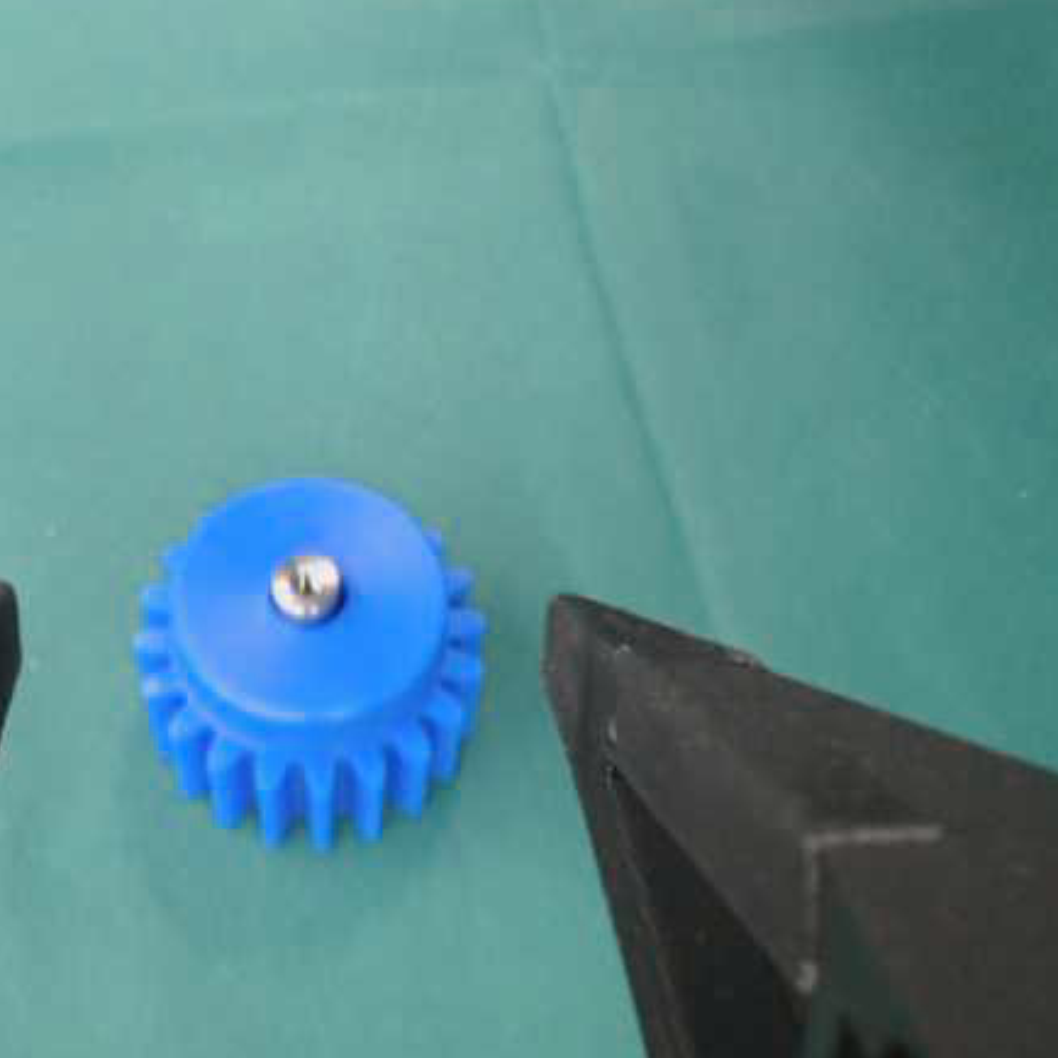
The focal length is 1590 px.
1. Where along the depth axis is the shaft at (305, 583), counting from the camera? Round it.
The depth is 28 cm.
